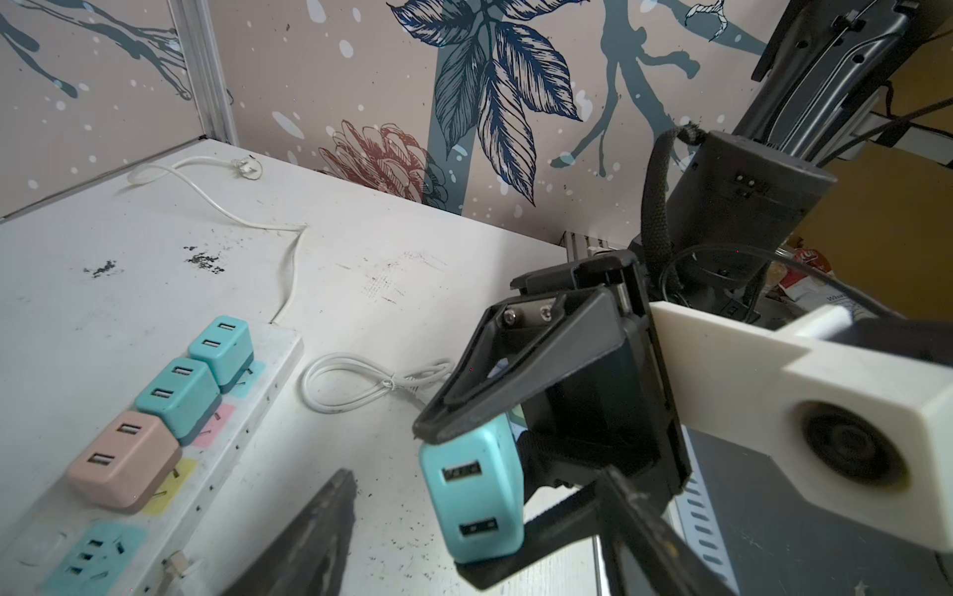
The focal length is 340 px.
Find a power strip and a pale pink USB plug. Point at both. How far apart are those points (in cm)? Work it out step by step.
Power strip: at (164, 524), depth ~ 22.0 cm
Pale pink USB plug: at (130, 458), depth ~ 20.4 cm
Offset across the image ~ 4.9 cm
Depth offset = 22.0 - 20.4 = 1.6 cm
Distance = sqrt(offset across the image**2 + depth offset**2) = sqrt(4.9**2 + 1.6**2) = 5.2 cm
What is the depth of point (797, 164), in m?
0.150
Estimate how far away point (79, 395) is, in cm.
28.5
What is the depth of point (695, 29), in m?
0.462
